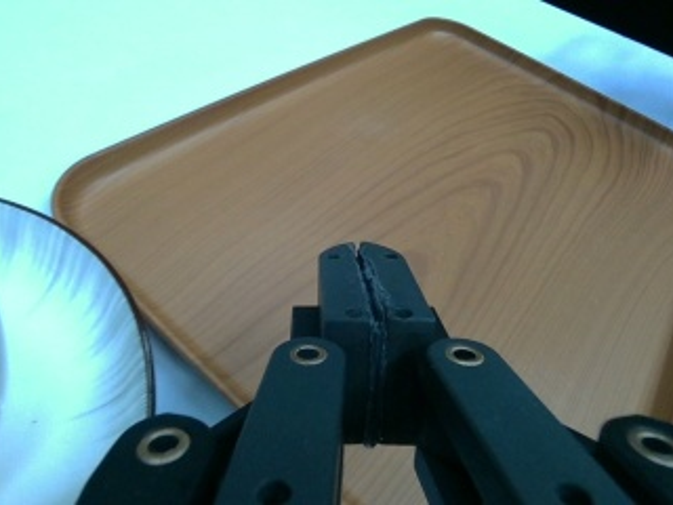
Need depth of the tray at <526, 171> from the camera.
30cm.
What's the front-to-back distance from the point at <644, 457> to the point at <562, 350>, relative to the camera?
16cm.
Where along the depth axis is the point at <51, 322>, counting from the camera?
16cm.
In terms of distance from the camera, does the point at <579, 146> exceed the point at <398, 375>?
Yes.
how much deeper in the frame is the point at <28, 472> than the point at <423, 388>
6cm.
